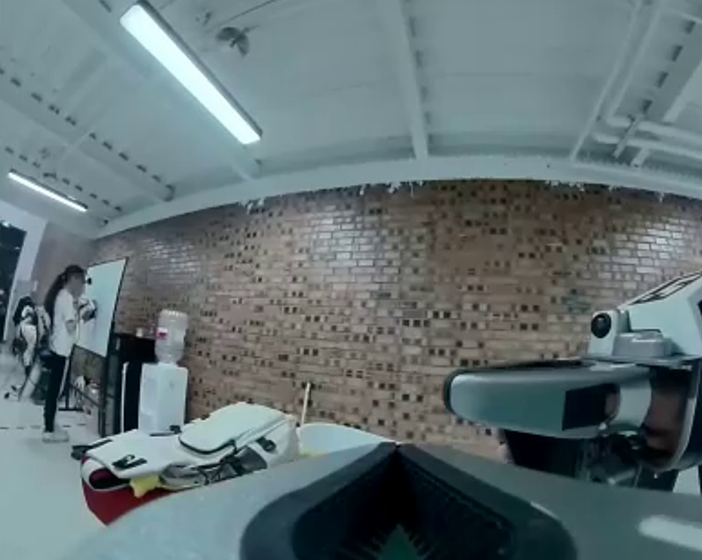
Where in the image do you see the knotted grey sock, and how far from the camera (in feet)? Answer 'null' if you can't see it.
null
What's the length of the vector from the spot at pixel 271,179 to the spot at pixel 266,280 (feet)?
approx. 3.3ft
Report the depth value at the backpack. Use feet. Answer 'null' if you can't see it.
approx. 2.1ft
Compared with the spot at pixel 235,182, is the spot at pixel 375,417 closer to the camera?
yep
